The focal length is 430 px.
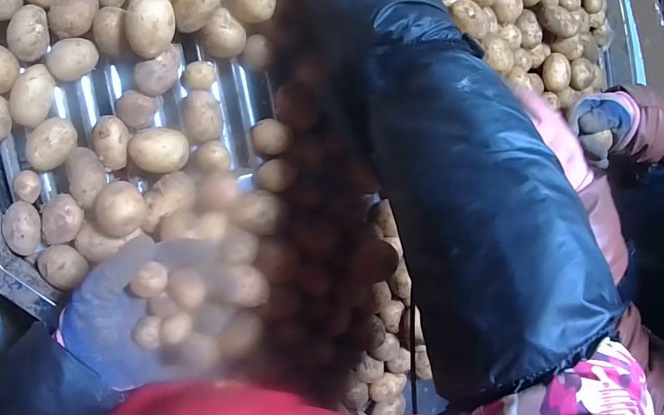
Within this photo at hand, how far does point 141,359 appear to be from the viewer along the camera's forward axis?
281mm

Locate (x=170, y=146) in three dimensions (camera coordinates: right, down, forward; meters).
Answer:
(-0.137, -0.053, 0.342)

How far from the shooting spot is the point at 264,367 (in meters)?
0.44

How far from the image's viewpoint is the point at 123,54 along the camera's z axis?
0.32 m

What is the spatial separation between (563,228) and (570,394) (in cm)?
7.9

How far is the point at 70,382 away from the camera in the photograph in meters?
0.24

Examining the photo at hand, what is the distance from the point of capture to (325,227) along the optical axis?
424 mm

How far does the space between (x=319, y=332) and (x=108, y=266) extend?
0.874 feet

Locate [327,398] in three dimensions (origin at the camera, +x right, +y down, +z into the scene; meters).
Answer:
(0.003, 0.235, 0.490)

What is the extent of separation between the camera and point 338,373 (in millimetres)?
491

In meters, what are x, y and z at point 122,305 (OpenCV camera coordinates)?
(-0.150, 0.072, 0.276)

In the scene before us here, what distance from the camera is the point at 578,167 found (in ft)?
1.21

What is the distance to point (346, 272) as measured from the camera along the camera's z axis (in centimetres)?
45.4

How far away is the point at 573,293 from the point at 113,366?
29.5 centimetres

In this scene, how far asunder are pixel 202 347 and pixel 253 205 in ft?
0.55

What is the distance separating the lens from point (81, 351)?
250 millimetres
